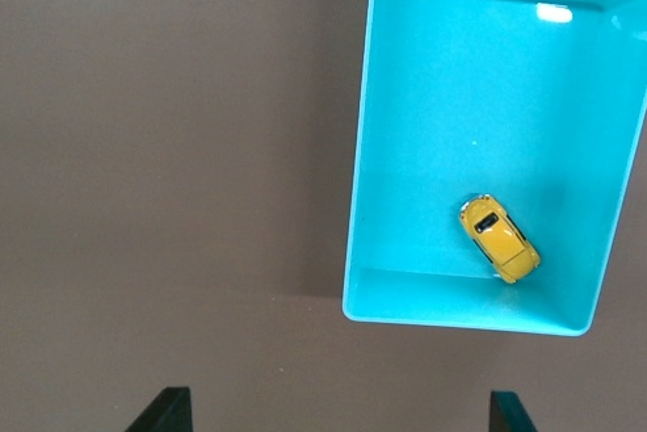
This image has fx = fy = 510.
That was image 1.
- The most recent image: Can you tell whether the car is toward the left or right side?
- Right.
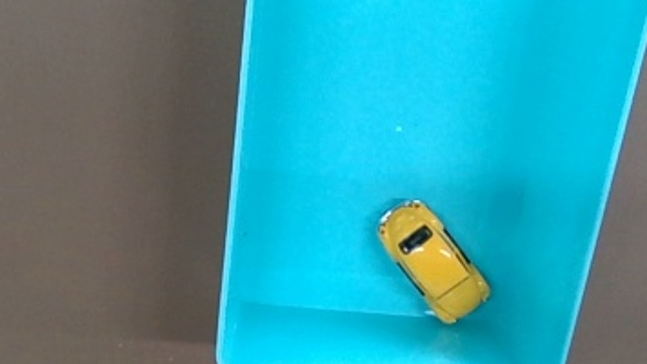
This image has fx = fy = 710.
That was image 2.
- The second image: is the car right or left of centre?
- Right.
